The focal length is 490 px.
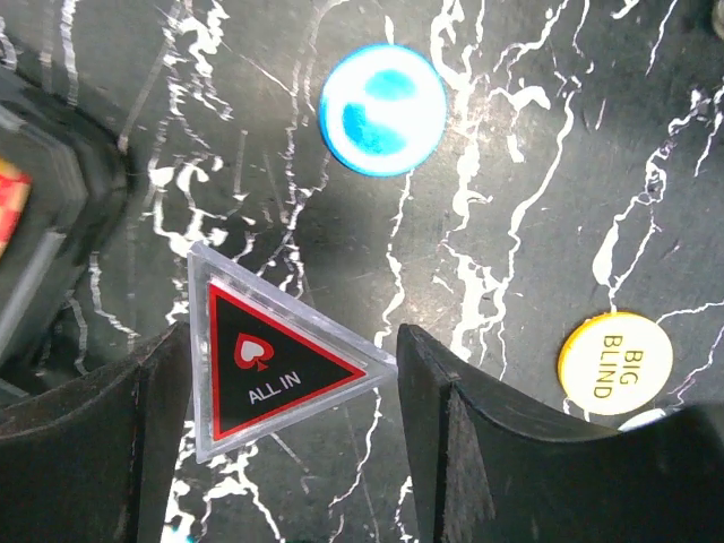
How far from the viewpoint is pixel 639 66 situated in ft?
0.66

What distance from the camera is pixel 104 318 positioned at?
0.700 ft

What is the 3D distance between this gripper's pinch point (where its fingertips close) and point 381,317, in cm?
8.1

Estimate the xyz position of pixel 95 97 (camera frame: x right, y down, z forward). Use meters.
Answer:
(-0.107, -0.070, 0.188)

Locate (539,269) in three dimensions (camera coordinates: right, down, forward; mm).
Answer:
(77, -1, 223)

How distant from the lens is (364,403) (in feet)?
0.77

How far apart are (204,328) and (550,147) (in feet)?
0.52

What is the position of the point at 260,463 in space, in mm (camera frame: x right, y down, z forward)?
(-51, 96, 240)

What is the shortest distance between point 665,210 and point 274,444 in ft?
0.68

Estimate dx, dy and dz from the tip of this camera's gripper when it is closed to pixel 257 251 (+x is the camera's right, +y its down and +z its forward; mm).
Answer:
(-25, -28, 62)

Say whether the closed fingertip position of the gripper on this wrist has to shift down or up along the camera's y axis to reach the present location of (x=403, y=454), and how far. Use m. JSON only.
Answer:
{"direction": "down", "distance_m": 0.071}

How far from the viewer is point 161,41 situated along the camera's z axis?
0.18 metres

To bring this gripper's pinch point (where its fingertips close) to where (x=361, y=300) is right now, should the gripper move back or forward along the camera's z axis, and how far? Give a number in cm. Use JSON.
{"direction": "forward", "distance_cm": 7.2}

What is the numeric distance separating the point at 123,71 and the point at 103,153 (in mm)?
41

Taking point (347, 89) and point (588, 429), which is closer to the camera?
point (588, 429)

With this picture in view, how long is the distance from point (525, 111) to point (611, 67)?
0.04m

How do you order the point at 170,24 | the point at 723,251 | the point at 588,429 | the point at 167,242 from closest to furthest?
1. the point at 588,429
2. the point at 170,24
3. the point at 167,242
4. the point at 723,251

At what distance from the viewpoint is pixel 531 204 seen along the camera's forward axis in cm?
21.4

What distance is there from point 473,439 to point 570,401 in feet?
0.62

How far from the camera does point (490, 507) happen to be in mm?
70

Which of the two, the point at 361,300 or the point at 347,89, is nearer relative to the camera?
the point at 347,89

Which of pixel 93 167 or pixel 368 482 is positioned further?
pixel 368 482

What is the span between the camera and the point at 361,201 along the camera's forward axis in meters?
0.21

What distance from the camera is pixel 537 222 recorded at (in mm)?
217

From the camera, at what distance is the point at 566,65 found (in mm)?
200

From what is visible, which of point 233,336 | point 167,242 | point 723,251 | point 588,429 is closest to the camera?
point 588,429

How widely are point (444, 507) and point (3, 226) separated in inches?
5.72
